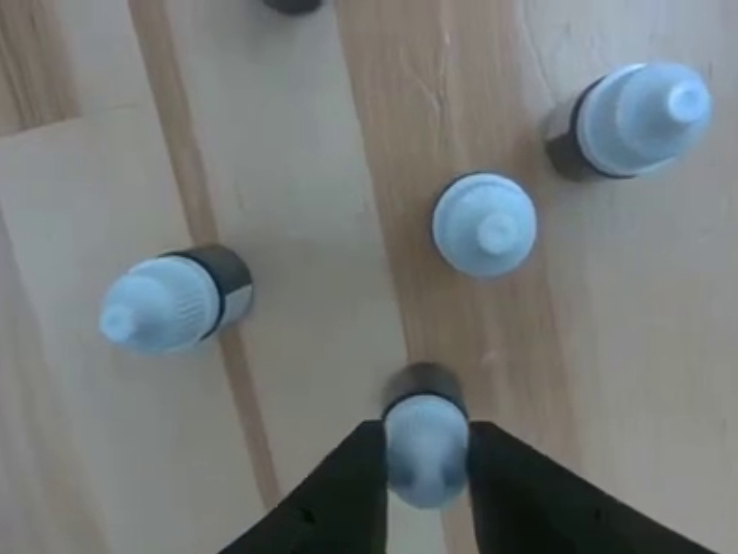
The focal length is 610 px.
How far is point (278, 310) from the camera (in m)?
0.143
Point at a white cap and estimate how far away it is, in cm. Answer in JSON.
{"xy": [163, 304], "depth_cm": 10.2}
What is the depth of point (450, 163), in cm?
13.3
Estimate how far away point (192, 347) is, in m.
0.147
